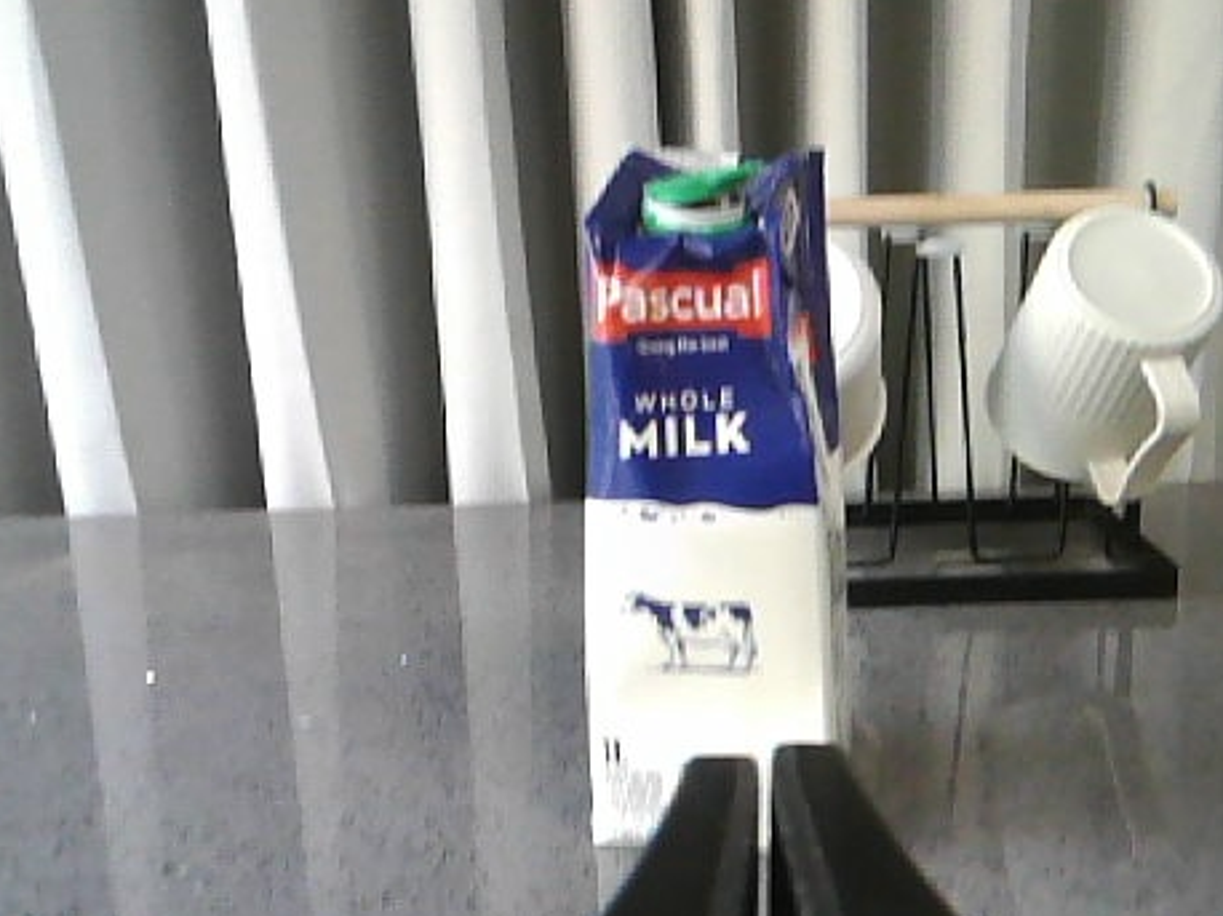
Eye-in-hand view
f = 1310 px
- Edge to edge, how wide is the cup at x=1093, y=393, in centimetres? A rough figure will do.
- About 8 cm
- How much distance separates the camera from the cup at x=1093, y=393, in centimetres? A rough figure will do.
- About 56 cm
